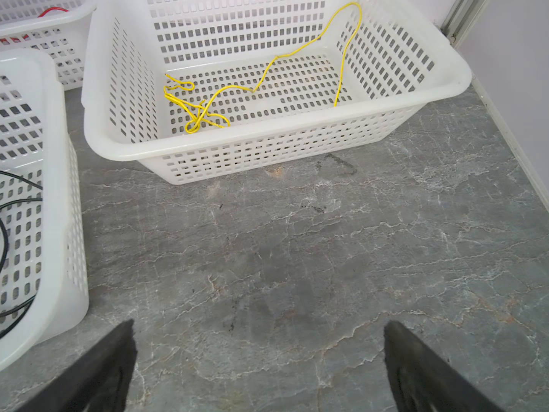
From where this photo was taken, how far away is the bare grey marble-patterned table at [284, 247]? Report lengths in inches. 10.5 in.
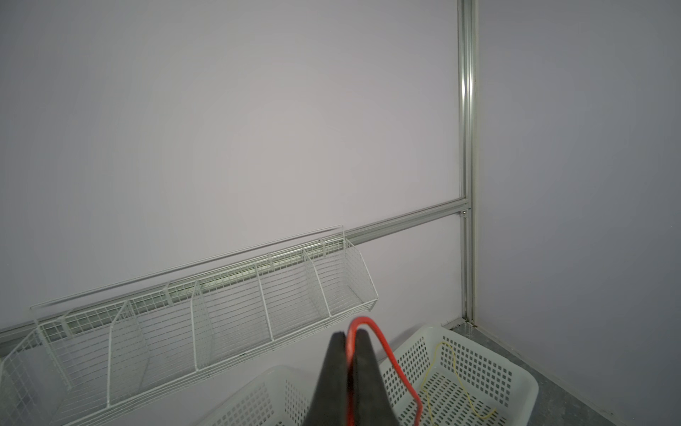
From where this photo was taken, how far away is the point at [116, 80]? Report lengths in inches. 15.5 in.
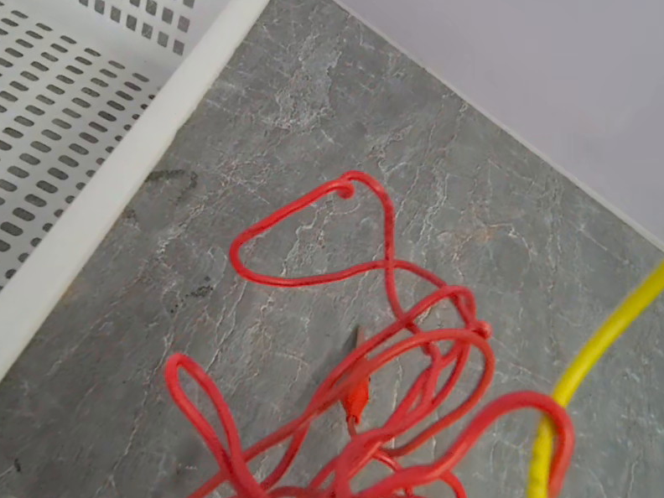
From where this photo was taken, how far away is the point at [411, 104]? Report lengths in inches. 16.5 in.
